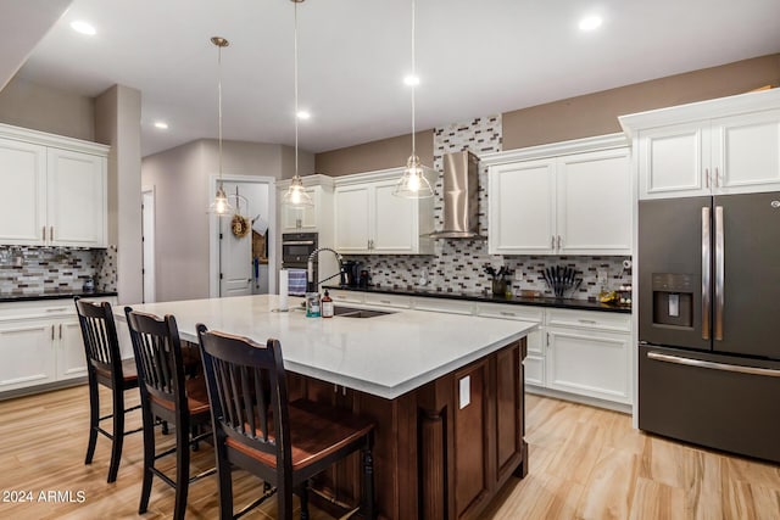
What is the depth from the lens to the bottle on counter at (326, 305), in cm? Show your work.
Edges: (326, 289), (327, 317)
Physical size parallel to the image plane: about 18.1 cm
Apparent size = sqrt((327 - 326)^2 + (317 - 289)^2) = 28 px
Focal length: about 410 px
Depth = focal length * physical size / apparent size = 410 * 18.1 / 28 = 265.0 cm
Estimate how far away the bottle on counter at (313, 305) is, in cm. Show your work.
Edges: (312, 292), (313, 317)
Physical size parallel to the image plane: about 16.1 cm
Apparent size = sqrt((313 - 312)^2 + (317 - 292)^2) = 25 px
Depth = focal length * physical size / apparent size = 410 * 16.1 / 25 = 264.0 cm
